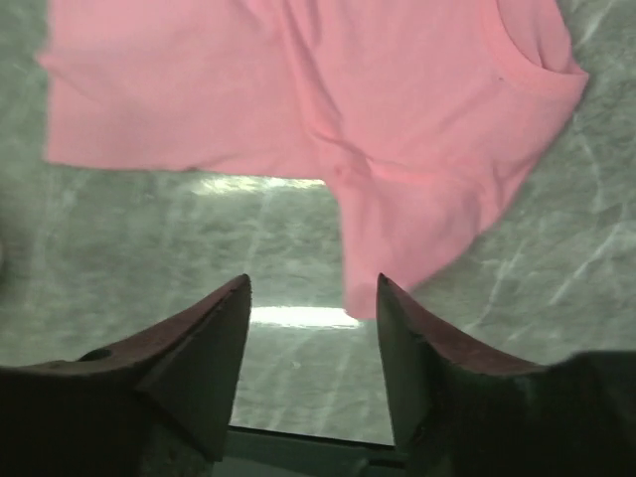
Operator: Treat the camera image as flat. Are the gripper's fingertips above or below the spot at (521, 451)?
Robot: above
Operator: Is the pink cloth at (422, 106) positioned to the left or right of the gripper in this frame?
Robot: right
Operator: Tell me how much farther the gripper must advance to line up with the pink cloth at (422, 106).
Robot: 9.1 in
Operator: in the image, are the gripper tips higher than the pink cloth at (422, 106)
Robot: no
